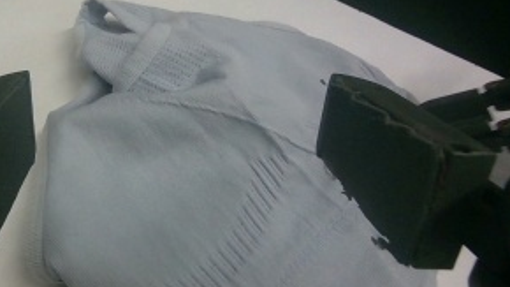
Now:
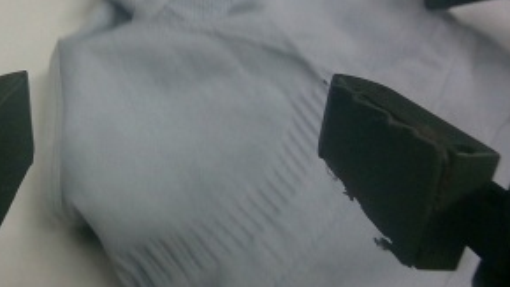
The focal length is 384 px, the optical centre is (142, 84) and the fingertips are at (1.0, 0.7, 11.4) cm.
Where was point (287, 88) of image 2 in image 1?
[247, 153]
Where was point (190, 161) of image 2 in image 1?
[159, 223]
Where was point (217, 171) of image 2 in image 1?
[183, 232]
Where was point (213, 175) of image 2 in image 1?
[179, 236]
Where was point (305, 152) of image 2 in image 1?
[261, 212]
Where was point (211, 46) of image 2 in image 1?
[178, 116]
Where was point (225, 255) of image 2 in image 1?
out of view
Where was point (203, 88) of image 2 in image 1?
[171, 156]
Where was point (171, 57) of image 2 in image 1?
[142, 127]
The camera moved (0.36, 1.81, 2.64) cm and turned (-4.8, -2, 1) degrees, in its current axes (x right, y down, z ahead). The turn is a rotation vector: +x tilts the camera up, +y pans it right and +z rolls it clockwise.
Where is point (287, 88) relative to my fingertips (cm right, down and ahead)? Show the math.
Same point in image 1: (247, 153)
Lens distortion: small
With the camera's turn undone = (247, 153) rotated by (4.8, 2, -1) degrees = (261, 119)
Disparity in y = 119 - 88 = 31 px
Pixels from centre = 119 - 84 = 35 px
Depth = (focal length * move down - pixels from centre * move ahead) / disparity = (384 * 1.81 - 35 * 2.64) / 31 = (695.04 - 92.4) / 31 = 602.64 / 31 = 19.4 cm
Right of the camera = (x - centre x) * depth / focal length = (287 - 142) * 19.4 / 384 = 7.3 cm
Down from the camera = (y - centre y) * depth / focal length = (88 - 84) * 19.4 / 384 = 0.2 cm
From the fingertips = (right, down, depth) - fingertips = (7.3, 0.2, 19.4) - (1.0, 0.7, 11.4) = (6.3, -0.5, 8.0) cm
Would the fingertips close on that exact spot? no
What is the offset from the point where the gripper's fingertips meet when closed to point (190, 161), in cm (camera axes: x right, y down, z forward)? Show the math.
Same point in image 1: (159, 223)
Lens distortion: small
With the camera's turn undone = (159, 223) rotated by (4.8, 2, -1) degrees = (174, 187)
Disparity in y = 187 - 161 = 26 px
Pixels from centre = 187 - 84 = 103 px
Depth = (focal length * move down - pixels from centre * move ahead) / disparity = (384 * 1.81 - 103 * 2.64) / 26 = (695.04 - 271.92) / 26 = 423.12 / 26 = 16.3 cm
Right of the camera = (x - centre x) * depth / focal length = (190 - 142) * 16.3 / 384 = 2.0 cm
Down from the camera = (y - centre y) * depth / focal length = (161 - 84) * 16.3 / 384 = 3.3 cm
From the fingertips = (right, down, depth) - fingertips = (2.0, 3.3, 16.3) - (1.0, 0.7, 11.4) = (1.0, 2.6, 4.9) cm
Would the fingertips close on that exact spot? no
